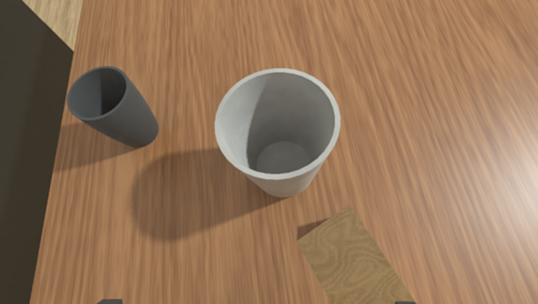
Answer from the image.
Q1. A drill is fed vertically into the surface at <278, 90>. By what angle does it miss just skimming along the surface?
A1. 8°

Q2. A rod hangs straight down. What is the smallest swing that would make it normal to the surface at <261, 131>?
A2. 82°

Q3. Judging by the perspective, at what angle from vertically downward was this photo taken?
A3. 23°

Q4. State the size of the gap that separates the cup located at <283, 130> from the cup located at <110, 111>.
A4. 8.1 centimeters

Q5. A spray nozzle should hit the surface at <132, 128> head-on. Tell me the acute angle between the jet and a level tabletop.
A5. 5°

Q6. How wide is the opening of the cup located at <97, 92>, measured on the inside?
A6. 4.4 centimeters

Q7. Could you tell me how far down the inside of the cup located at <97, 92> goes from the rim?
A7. 6.3 centimeters

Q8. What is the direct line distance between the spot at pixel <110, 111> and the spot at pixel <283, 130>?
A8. 15.4 centimeters

